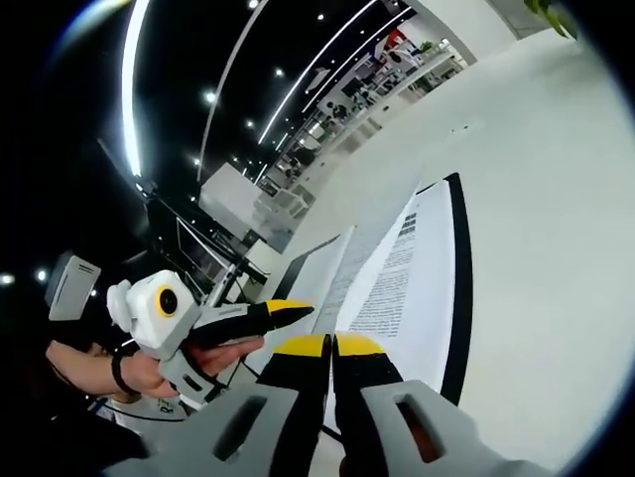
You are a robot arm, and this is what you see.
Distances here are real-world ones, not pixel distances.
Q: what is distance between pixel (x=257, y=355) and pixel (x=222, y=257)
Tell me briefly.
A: It's about 368 millimetres.
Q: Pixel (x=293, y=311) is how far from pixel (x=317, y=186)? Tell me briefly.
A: Around 2779 millimetres.
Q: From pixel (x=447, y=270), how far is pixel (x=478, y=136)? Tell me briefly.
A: About 240 millimetres apart.
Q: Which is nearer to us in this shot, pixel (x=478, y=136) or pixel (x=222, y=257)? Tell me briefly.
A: That's pixel (x=478, y=136).
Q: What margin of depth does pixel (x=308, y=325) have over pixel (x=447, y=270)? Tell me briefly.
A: Close to 130 millimetres.
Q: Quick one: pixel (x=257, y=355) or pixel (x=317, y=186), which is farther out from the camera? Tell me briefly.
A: pixel (x=317, y=186)
